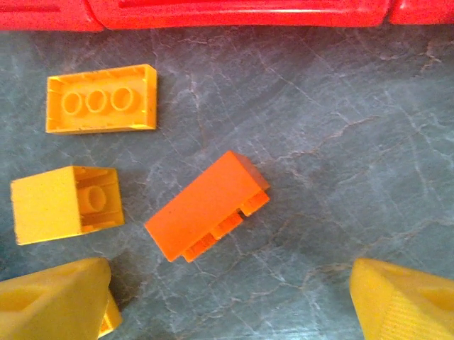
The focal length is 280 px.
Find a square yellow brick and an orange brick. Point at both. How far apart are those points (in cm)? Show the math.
Square yellow brick: pixel (69, 201), depth ≈ 12.5 cm
Orange brick: pixel (202, 214), depth ≈ 10.9 cm
Difference across the image ≈ 6.2 cm
Depth difference = 12.5 - 10.9 = 1.6 cm
Distance = sqrt(difference across the image^2 + depth difference^2) = sqrt(6.2^2 + 1.6^2) = 6.4 cm
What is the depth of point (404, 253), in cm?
11.6
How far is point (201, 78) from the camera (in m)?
0.144
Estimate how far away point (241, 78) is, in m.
0.138
